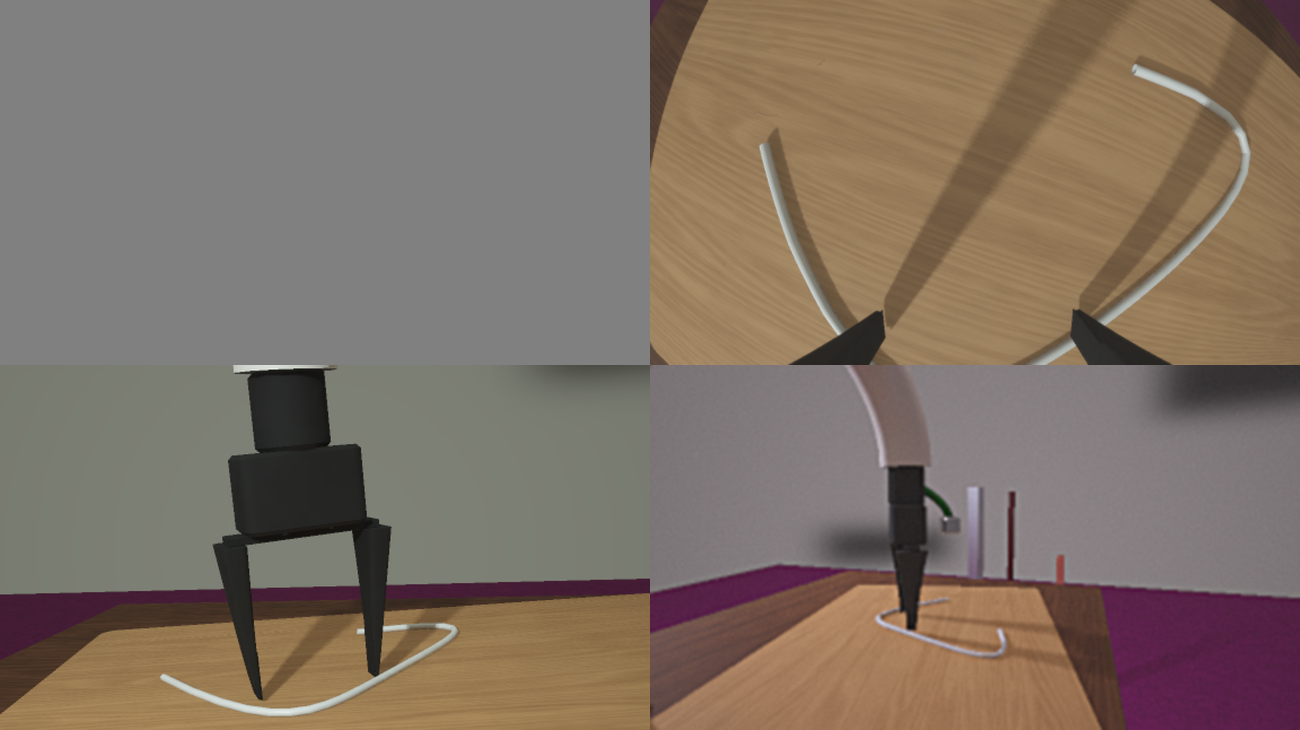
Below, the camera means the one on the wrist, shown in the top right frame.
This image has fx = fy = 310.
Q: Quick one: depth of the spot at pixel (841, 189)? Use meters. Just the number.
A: 0.132
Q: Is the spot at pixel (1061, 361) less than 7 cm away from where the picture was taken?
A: no
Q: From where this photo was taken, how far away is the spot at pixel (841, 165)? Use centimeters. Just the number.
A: 13.2
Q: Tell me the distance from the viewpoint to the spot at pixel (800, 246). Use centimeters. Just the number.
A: 12.9
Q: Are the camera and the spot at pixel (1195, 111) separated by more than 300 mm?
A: no
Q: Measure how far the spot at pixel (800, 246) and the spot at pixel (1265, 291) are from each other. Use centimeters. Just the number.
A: 28.1
